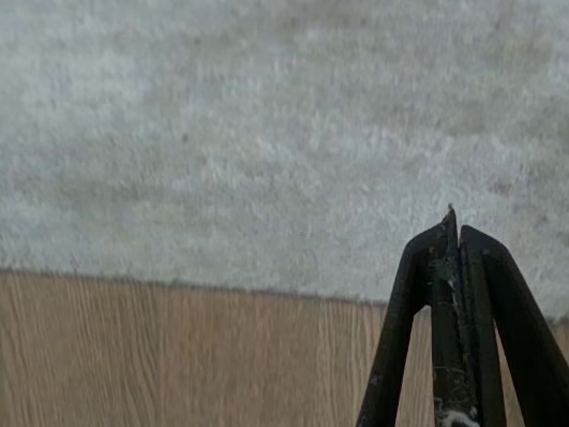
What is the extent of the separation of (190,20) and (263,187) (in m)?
0.12

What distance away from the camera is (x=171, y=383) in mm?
577

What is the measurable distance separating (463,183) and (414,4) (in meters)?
0.13

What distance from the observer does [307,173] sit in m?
0.52

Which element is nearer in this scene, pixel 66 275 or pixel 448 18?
pixel 448 18

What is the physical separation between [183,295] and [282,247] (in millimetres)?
91

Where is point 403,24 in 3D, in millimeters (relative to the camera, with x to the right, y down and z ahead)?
(84, -131, 491)

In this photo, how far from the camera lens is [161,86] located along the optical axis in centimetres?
52.9

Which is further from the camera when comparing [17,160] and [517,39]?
[17,160]

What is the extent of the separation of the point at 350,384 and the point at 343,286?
8.6cm

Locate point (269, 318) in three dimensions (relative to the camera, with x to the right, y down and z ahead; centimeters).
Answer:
(-1.1, 8.4, 55.2)

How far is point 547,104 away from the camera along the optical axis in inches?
18.74

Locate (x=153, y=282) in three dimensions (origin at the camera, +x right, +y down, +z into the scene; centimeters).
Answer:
(-10.0, 5.6, 56.0)

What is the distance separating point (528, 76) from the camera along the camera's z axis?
47.6 cm

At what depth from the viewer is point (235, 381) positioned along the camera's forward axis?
0.57 m

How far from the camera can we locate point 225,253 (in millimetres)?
541

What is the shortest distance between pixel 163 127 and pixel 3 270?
0.18 meters

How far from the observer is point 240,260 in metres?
0.54

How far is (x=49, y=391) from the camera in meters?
0.60

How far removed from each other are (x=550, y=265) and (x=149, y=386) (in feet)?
1.10

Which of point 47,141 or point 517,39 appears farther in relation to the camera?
point 47,141
